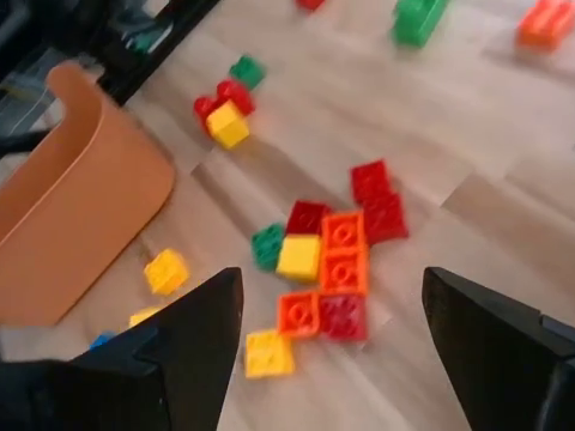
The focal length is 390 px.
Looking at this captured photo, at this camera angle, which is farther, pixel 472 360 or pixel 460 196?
pixel 460 196

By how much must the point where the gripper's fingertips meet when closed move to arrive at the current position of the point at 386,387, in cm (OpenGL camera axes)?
(5.4, -10.1, -15.7)

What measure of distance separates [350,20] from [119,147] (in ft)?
0.929

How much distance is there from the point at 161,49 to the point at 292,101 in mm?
270

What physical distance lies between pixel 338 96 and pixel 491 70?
141 mm

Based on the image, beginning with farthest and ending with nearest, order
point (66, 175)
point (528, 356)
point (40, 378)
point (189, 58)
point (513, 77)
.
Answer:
point (189, 58) → point (66, 175) → point (513, 77) → point (528, 356) → point (40, 378)

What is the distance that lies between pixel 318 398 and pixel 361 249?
114 mm

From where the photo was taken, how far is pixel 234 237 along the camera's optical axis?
0.383 meters

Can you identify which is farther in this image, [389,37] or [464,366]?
[389,37]

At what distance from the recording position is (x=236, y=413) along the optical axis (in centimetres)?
30.9

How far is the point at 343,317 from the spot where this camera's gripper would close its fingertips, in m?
0.182

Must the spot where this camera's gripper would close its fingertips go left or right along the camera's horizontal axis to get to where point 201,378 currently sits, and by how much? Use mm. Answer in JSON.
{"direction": "left", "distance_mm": 31}

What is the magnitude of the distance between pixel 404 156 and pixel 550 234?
0.414ft

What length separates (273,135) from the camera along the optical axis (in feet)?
1.358

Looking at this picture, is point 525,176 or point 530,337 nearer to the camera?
point 530,337

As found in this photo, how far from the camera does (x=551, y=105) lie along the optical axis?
11.41 inches

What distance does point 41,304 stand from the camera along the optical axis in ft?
1.357

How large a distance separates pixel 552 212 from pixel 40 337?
1.743 ft

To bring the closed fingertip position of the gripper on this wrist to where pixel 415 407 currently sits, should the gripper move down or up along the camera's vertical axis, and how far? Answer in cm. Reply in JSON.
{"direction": "down", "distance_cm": 10.9}

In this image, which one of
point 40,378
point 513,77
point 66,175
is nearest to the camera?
point 40,378

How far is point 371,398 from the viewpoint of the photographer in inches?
10.52

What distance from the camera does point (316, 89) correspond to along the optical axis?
413mm

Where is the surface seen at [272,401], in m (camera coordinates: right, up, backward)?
(-0.011, -0.144, -0.299)

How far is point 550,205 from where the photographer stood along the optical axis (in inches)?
10.35

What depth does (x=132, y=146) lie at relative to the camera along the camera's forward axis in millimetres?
389

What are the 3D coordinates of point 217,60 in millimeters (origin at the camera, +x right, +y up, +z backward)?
(-93, 206, -518)

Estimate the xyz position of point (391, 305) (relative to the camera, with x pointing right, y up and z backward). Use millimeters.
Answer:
(77, -67, -286)
